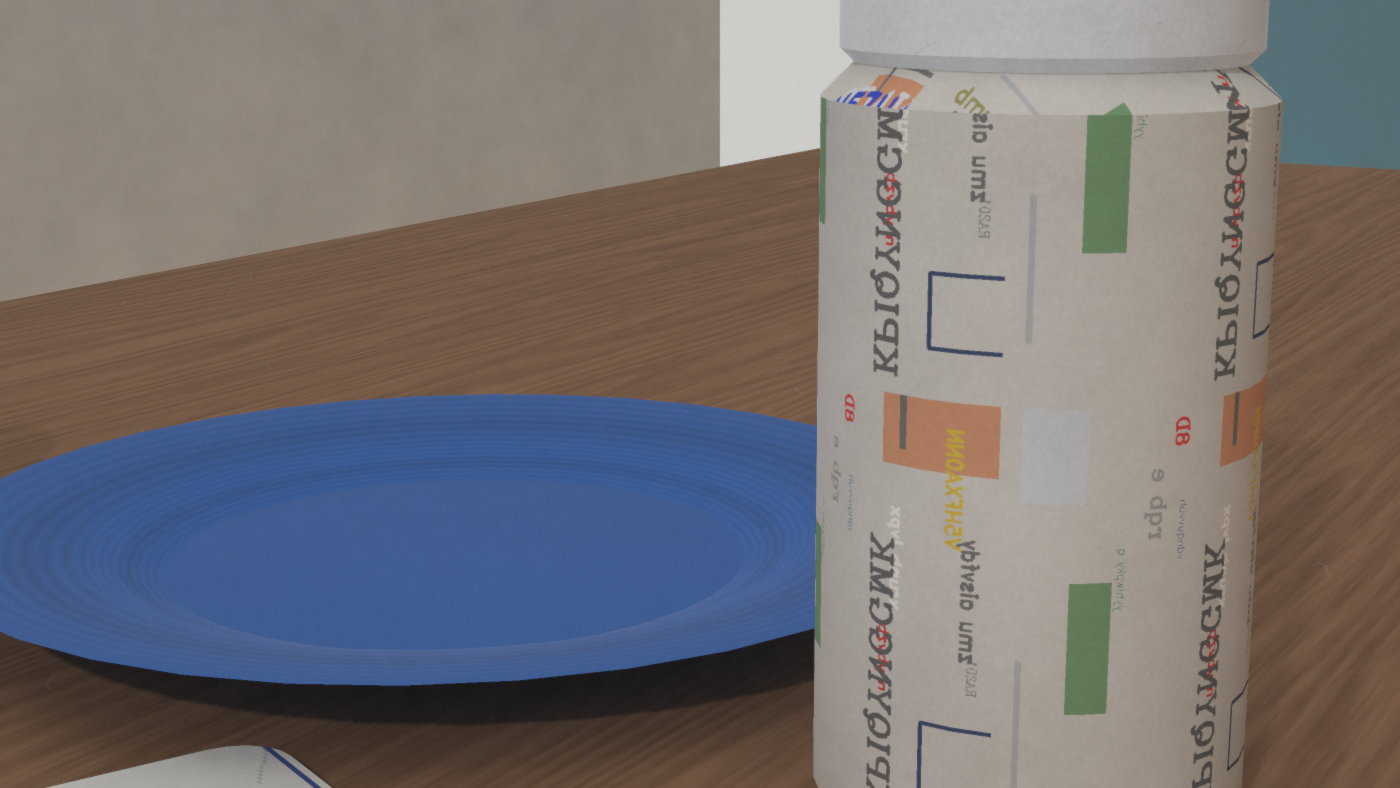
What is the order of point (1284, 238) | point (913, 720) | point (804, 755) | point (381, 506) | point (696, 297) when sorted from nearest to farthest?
point (913, 720), point (804, 755), point (381, 506), point (696, 297), point (1284, 238)

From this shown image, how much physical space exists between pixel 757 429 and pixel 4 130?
0.527 metres

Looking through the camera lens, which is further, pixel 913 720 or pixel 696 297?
pixel 696 297

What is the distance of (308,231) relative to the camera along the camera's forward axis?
3.510 feet

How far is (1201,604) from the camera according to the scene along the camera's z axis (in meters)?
0.283

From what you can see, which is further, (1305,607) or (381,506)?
(381,506)

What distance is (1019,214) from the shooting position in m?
0.266

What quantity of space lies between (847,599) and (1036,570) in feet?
0.102

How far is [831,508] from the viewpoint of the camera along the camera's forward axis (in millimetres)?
296

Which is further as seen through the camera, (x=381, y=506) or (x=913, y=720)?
(x=381, y=506)

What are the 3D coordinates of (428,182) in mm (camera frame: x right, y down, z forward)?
(-153, -119, 1150)

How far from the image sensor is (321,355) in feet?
2.167

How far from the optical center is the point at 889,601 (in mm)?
286

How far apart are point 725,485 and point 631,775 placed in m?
0.143

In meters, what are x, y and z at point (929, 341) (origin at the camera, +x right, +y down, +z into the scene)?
(0.031, -0.007, 0.274)

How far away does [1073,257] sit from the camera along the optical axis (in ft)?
0.872

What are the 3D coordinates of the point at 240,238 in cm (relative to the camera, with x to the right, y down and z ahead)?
(-23.1, -7.8, 102.8)

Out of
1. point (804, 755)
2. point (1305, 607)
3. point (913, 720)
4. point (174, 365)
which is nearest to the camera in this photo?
point (913, 720)

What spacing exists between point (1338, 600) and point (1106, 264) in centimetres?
17.9

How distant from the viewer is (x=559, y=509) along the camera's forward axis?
0.461 m

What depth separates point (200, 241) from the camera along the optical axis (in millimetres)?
1004

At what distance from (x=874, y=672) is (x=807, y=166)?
91.9 centimetres

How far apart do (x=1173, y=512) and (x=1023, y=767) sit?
41 mm
